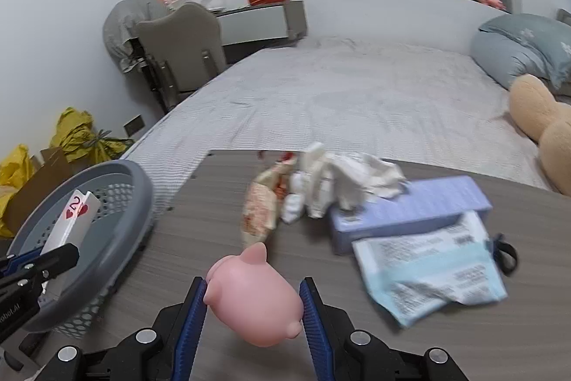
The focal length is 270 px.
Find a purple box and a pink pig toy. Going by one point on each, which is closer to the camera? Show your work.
Purple box: at (429, 205), depth ≈ 18.2 cm
Pink pig toy: at (247, 294), depth ≈ 10.3 cm
Compare the depths: 10.3 < 18.2
Answer: pink pig toy
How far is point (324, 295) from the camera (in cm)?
18.8
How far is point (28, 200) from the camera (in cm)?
75.6
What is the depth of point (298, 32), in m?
1.196
